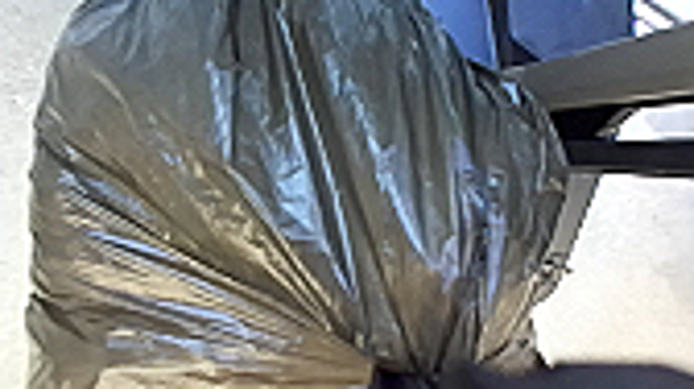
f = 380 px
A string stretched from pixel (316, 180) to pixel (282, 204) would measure 1.4 cm.
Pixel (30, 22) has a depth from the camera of 53.3 cm.
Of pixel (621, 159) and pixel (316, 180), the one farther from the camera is pixel (621, 159).
